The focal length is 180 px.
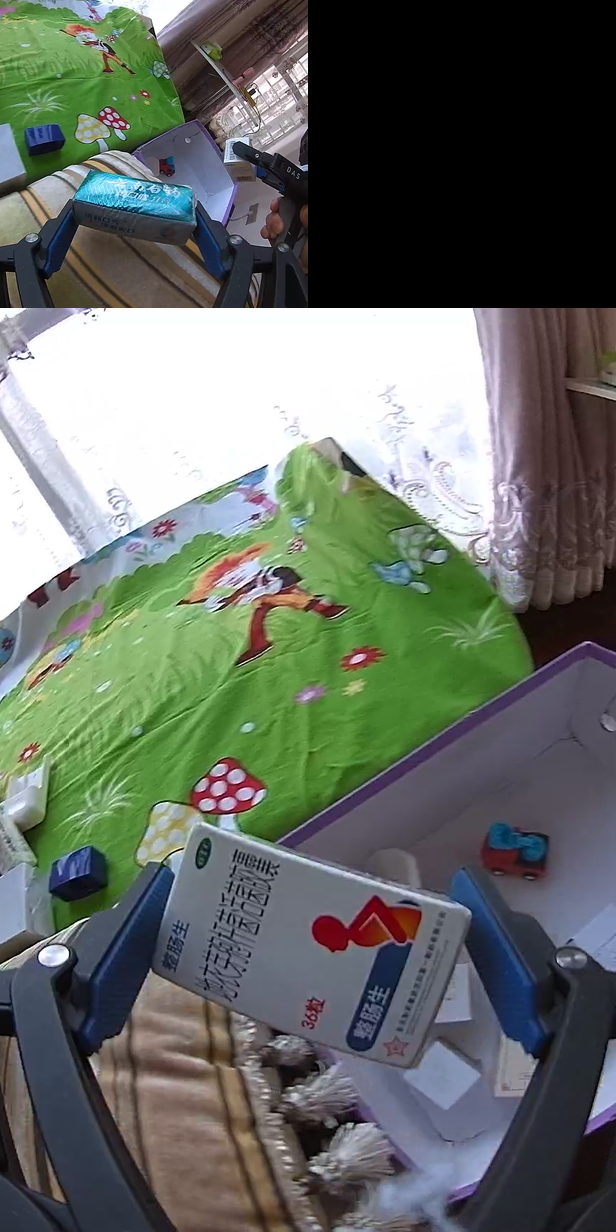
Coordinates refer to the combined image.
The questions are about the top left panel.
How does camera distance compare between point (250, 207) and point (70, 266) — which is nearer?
point (70, 266)

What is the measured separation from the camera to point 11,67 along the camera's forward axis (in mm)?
209

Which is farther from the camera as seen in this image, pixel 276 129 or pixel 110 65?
pixel 276 129

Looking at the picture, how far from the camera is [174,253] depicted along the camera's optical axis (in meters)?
0.136

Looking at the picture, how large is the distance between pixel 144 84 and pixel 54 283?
45.4cm

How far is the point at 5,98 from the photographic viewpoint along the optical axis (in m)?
0.184

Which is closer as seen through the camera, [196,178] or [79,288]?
[79,288]

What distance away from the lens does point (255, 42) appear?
1.180 m

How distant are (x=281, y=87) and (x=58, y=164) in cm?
189.6

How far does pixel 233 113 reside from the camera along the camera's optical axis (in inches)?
66.39

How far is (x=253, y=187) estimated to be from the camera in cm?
147.4

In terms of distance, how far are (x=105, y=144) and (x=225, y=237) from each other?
0.231m

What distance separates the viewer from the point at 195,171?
1.915 ft

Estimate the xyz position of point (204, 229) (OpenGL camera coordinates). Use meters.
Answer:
(0.026, -0.038, -0.084)

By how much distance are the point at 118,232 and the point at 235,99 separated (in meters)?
1.839

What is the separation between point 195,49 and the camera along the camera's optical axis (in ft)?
3.738

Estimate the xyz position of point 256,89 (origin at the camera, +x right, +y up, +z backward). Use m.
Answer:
(0.924, 0.559, -1.337)

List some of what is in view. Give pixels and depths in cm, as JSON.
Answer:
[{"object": "teal-topped box", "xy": [136, 203], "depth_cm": 9.0}, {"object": "striped cushion", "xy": [93, 274], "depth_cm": 9.6}, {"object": "blue box", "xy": [44, 139], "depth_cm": 18.2}, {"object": "green cartoon cloth", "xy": [66, 75], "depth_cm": 28.4}]
